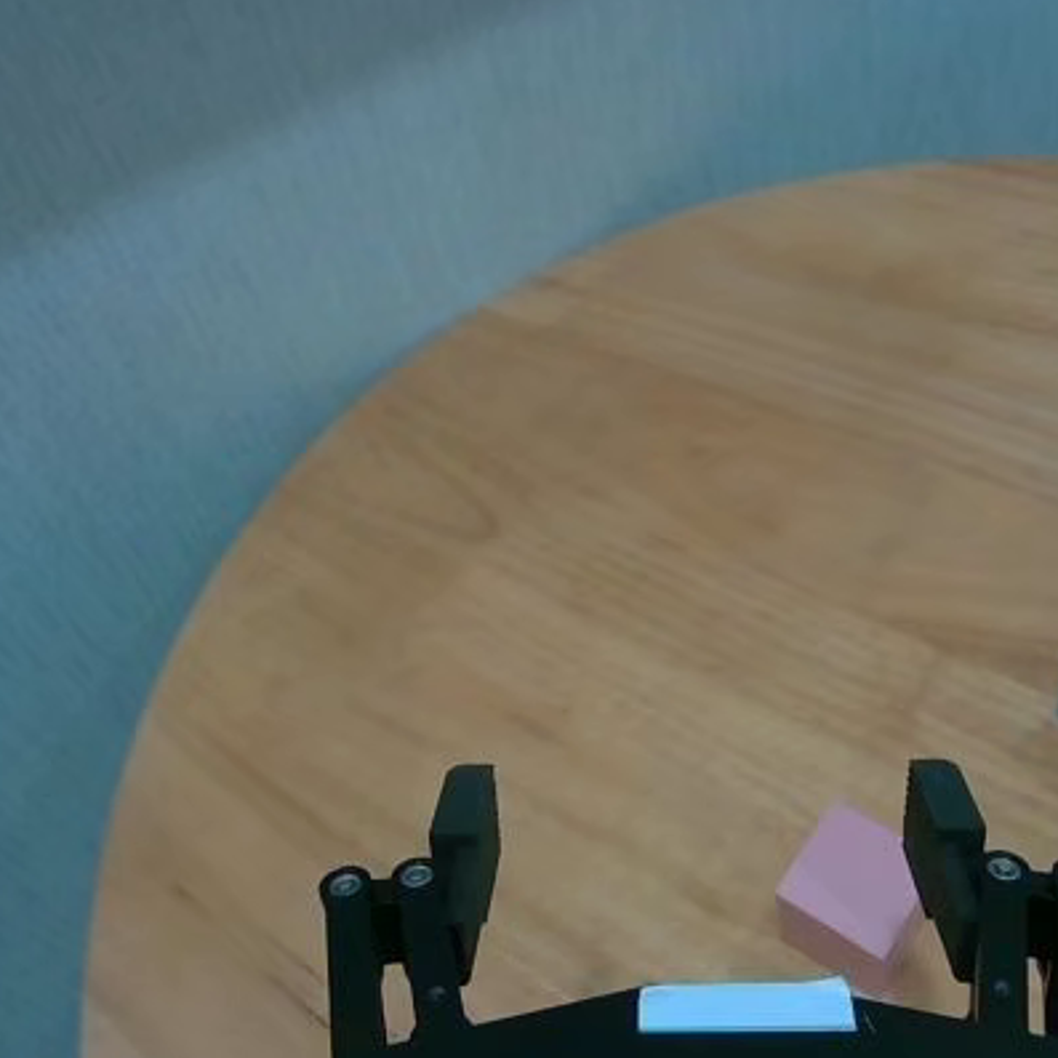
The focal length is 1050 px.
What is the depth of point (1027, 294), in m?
0.445
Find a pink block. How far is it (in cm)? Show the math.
Position in the image: (846, 894)
Endpoints: (795, 858), (910, 931)
Apparent span = √((910 − 795)² + (931 − 858)²) = 136 px
Real span ≈ 3.1 cm
Distance = focal length × real span / apparent span = 1050 × 3.1 / 136 = 23.9 cm
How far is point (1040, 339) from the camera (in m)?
0.424
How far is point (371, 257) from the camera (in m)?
0.455
